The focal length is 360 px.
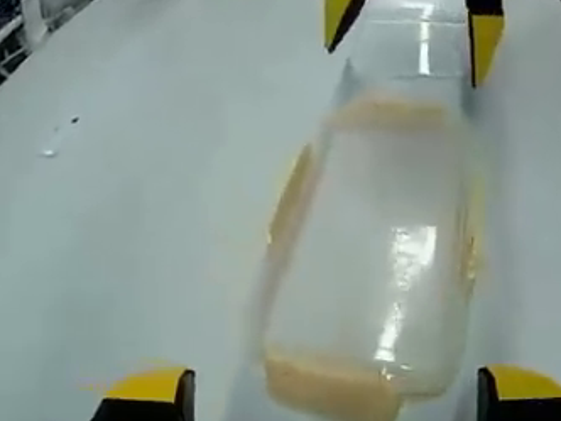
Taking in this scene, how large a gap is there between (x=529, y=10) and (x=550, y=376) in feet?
1.378

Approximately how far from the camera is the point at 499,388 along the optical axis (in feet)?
0.273

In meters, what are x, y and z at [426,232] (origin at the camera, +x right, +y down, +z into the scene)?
(0.079, 0.012, 0.184)

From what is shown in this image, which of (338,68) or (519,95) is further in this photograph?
(338,68)

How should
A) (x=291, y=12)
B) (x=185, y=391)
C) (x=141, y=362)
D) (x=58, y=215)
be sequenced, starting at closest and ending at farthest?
1. (x=185, y=391)
2. (x=141, y=362)
3. (x=58, y=215)
4. (x=291, y=12)

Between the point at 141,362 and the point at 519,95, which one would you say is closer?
the point at 141,362

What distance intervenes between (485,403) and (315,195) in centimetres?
15.6

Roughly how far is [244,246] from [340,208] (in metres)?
0.061

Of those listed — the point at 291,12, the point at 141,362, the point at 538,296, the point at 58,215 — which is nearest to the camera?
the point at 538,296

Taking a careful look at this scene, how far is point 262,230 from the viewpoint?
0.213 m

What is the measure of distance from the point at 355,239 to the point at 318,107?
121mm

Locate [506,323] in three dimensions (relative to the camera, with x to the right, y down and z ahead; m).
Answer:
(0.107, 0.057, 0.143)

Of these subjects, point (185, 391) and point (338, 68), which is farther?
point (338, 68)

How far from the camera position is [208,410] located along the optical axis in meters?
0.160

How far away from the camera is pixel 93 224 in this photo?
261 millimetres

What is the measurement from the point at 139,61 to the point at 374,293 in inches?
16.46

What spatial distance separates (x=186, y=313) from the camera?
0.641 ft

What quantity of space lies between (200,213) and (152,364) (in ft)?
0.331

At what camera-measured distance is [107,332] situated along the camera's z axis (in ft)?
0.663

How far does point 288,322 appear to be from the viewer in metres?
0.177

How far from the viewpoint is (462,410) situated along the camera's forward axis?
128mm

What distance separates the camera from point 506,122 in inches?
8.45

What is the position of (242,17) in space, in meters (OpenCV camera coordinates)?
(-0.060, -0.247, 0.419)
